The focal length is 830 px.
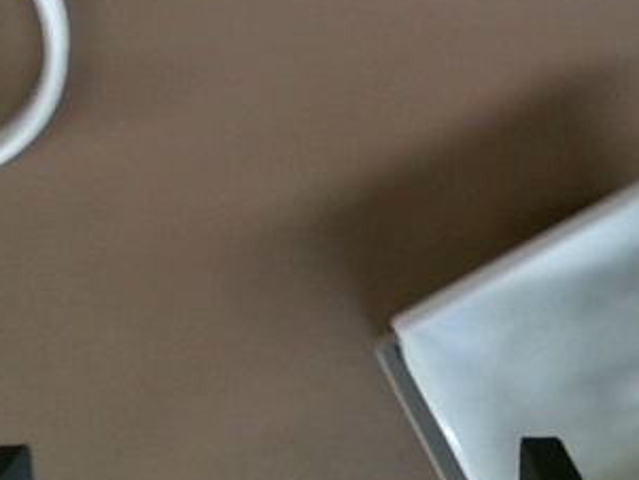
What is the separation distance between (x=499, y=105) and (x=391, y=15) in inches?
3.98

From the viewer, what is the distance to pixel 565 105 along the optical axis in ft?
1.773

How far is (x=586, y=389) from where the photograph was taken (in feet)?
1.713

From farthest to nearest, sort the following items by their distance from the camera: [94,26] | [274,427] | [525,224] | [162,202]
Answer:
[274,427] > [525,224] > [162,202] > [94,26]

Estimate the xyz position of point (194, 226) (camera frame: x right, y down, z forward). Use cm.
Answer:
(-7.8, -1.0, 51.7)

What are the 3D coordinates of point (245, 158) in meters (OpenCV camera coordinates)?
(-0.045, -0.051, 0.502)

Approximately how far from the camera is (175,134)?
18.96 inches

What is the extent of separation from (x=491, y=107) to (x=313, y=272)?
0.529ft

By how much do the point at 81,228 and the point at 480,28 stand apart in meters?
0.271

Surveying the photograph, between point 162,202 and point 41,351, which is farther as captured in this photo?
point 41,351

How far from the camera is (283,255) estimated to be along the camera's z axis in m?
0.546

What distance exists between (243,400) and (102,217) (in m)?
0.181

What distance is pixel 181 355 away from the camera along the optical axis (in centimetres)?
56.8

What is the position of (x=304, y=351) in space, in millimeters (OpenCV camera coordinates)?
(-10, 77, 594)

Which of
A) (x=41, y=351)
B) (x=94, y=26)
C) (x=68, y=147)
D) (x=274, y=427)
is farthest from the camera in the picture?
(x=274, y=427)

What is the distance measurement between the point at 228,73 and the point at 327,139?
3.05 inches

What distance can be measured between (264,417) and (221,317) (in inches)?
3.88

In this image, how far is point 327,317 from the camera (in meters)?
0.583

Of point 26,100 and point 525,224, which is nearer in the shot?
point 26,100

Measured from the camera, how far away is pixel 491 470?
49.6 cm

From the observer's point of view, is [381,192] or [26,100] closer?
[26,100]

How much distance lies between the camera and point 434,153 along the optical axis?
53.4 cm

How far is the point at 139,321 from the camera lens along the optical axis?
0.545 meters
